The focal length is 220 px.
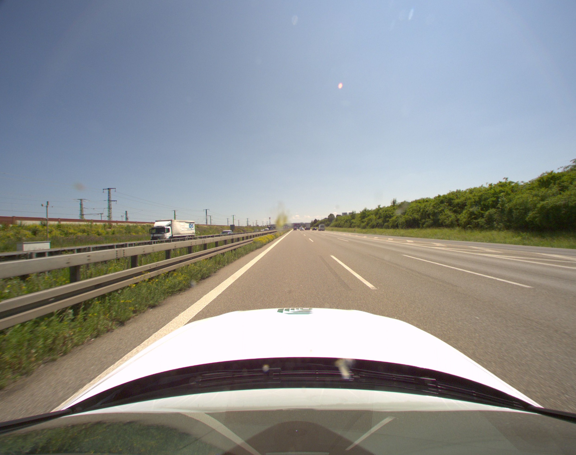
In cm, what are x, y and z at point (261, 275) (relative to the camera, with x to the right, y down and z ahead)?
(-95, 153, 678)

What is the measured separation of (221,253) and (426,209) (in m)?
37.2

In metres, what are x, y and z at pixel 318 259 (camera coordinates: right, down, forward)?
(1.20, 1.52, 9.87)

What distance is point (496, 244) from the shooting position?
52.6 ft

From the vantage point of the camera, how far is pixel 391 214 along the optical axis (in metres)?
50.8

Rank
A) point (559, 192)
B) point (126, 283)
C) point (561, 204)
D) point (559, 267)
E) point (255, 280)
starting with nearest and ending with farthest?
point (126, 283), point (255, 280), point (559, 267), point (561, 204), point (559, 192)

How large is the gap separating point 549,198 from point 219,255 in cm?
2655

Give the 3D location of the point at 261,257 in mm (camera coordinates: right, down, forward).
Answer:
(-1529, 1561, 10777)

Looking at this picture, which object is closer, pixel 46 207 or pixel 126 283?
pixel 126 283

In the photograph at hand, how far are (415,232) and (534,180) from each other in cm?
1375

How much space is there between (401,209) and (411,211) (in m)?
12.5

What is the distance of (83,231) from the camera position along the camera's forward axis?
3258 centimetres

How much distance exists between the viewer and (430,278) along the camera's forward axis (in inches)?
239

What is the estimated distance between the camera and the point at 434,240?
20.8 metres

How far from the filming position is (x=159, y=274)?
5047mm

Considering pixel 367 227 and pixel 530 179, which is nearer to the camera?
pixel 530 179

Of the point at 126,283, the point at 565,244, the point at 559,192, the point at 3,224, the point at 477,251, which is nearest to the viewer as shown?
the point at 126,283

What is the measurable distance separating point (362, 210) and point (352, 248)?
60339 millimetres

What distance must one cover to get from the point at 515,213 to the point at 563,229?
3.24 m

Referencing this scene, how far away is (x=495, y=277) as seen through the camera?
6.02 m

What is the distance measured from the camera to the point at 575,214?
16994mm

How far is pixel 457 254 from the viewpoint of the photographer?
10.7 metres
